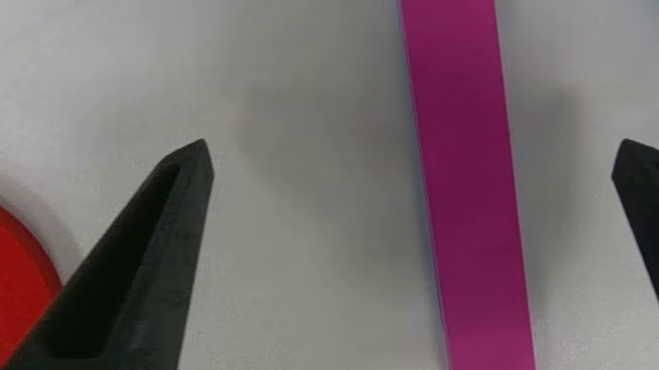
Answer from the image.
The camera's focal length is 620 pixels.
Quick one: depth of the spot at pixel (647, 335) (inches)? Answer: The spot at pixel (647, 335) sits about 6.0 in away.
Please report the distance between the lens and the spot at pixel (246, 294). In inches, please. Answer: The depth is 5.8 in.
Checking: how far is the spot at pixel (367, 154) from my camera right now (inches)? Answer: Close to 5.7 in.
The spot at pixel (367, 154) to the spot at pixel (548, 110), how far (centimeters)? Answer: It's about 4.5 cm.
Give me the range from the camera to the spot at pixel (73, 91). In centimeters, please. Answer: Depth: 13.9 cm.
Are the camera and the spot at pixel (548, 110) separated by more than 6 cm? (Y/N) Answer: Y.
